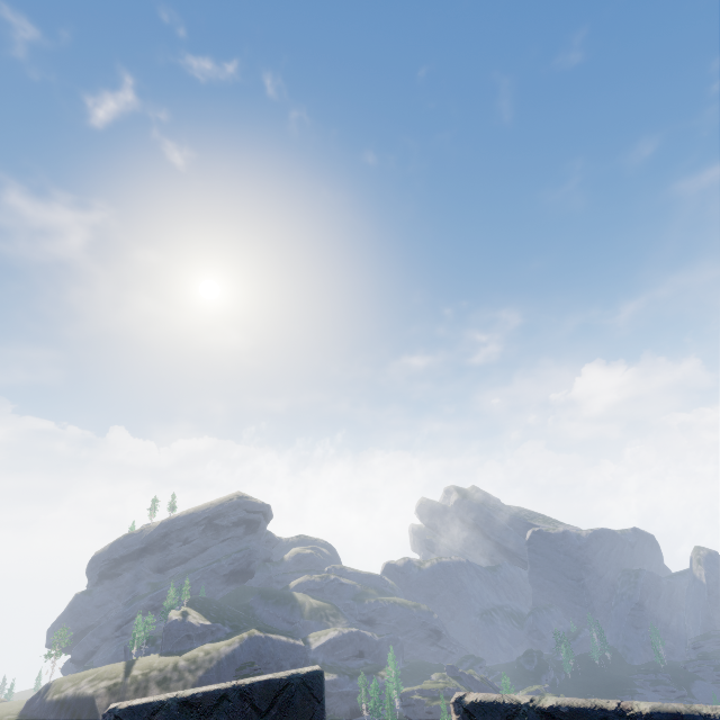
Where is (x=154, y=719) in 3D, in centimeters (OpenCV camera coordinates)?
(-126, 220, 221)

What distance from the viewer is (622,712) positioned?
1.55 m

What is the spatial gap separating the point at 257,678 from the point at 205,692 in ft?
1.07

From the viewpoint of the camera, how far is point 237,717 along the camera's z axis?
91.2 inches

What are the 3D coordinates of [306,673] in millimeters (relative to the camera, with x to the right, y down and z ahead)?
(-376, 2205, 2533)

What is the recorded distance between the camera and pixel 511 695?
5.78 ft

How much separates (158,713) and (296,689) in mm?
850

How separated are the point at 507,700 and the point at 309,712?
1449mm

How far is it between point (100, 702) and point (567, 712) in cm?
11735

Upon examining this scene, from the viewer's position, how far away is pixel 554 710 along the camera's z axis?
5.41 ft

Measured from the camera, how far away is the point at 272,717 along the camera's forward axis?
7.76 ft

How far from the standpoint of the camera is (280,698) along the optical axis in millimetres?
2420

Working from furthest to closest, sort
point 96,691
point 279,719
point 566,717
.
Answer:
point 96,691, point 279,719, point 566,717

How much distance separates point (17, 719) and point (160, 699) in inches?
5173

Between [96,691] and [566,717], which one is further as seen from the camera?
[96,691]

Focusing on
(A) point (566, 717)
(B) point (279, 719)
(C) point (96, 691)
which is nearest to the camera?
(A) point (566, 717)

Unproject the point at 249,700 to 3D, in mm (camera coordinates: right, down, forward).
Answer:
(-730, 2241, 2371)

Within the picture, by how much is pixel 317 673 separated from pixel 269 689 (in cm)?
33

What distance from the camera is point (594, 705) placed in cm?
161

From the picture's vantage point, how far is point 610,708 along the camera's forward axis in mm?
1581

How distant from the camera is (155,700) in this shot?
2.26 meters

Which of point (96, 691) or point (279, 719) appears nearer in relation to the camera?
point (279, 719)
